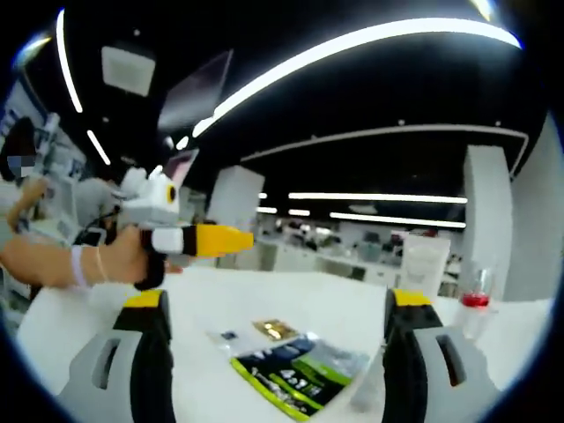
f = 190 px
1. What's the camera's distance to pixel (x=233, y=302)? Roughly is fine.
14 in
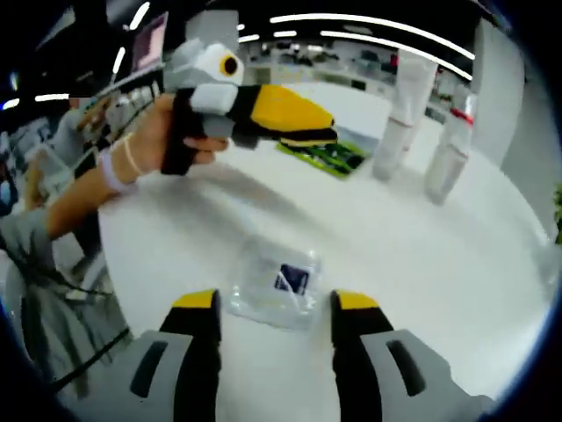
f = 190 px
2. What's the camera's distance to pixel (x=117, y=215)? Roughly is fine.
7 in
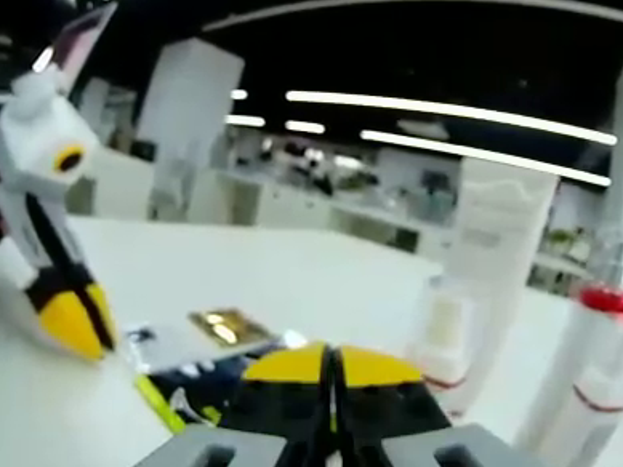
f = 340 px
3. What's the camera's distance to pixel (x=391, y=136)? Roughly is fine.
169 in
